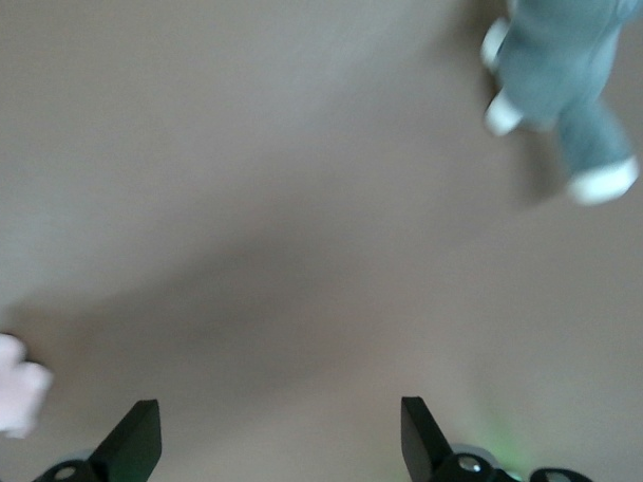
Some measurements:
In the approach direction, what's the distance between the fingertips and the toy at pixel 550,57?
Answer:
0.235 m.
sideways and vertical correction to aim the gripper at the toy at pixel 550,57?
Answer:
0.238 m right, 0.217 m up.
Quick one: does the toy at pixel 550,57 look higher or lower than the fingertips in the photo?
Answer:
Higher.
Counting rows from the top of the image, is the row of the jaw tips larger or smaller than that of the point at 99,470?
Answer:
Smaller.
